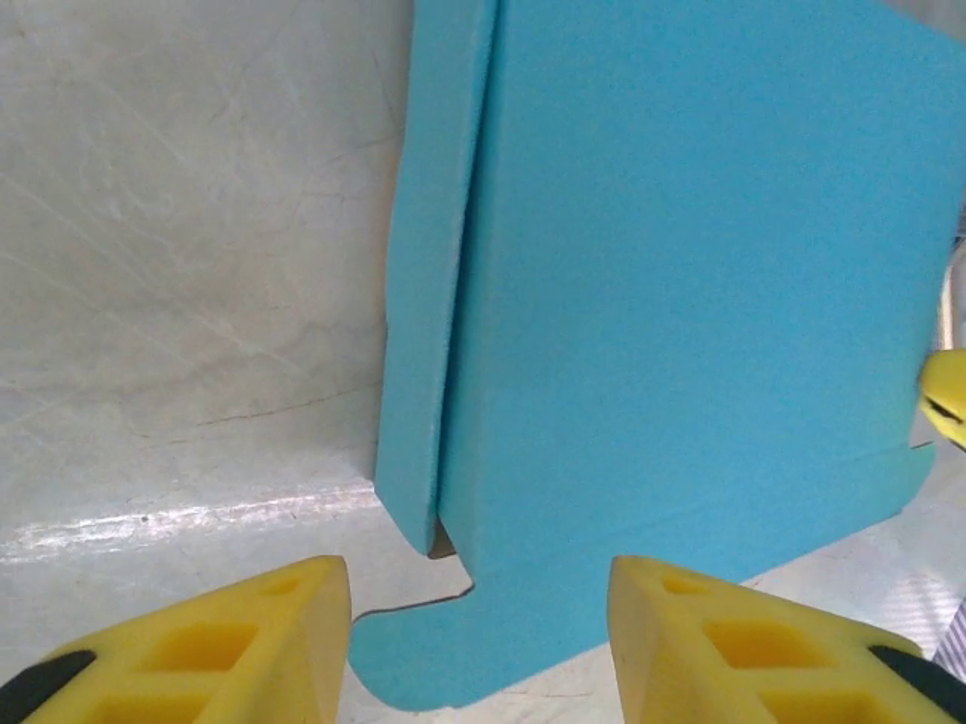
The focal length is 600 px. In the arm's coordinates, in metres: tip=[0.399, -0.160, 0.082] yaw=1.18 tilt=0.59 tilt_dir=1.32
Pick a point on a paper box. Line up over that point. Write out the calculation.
Paper box: pixel (679, 302)
Going straight down, the gripper lands at: (332, 431)
Gap right in the image ~ 0.075 m
Gap up in the image ~ 0.029 m
Image right, in the arm's axes = (cos(yaw), sin(yaw)) = (cos(1.18), sin(1.18)) = (0.381, 0.925)
Image up, in the arm's axes = (-sin(yaw), cos(yaw)) = (-0.925, 0.381)
Move = gap right * image right + gap up * image up = 0.075 * (0.381, 0.925) + 0.029 * (-0.925, 0.381) = (0.002, 0.080) m
Target = tip + move = (0.399, -0.160) + (0.002, 0.080) = (0.401, -0.080) m
Distance to move = sqrt(0.002**2 + 0.080**2) = 0.080 m
Lined up already (within 0.02 m)? 0.080 >= 0.02, so no
